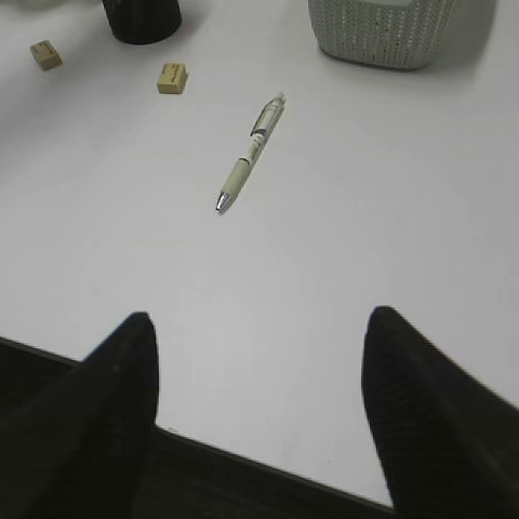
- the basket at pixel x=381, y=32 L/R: right
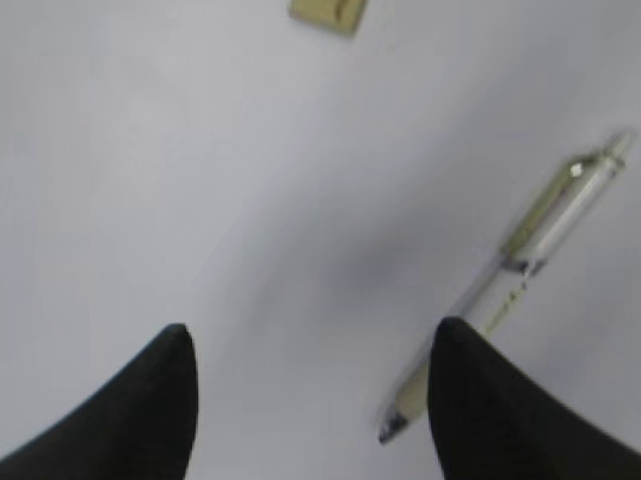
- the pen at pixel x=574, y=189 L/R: right
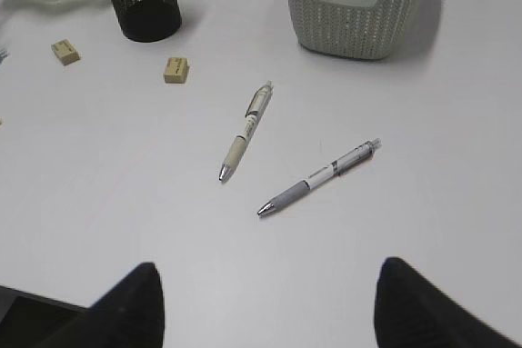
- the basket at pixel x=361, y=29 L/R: right
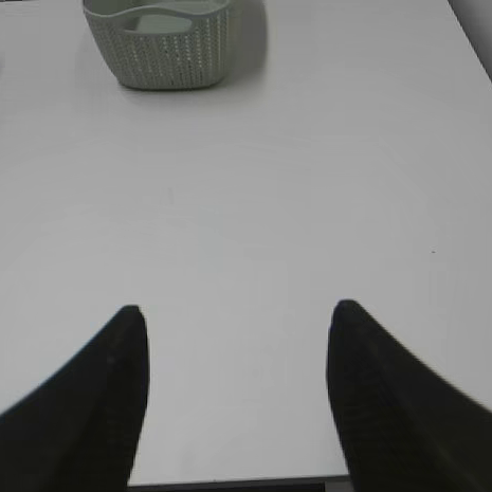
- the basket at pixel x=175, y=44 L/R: left
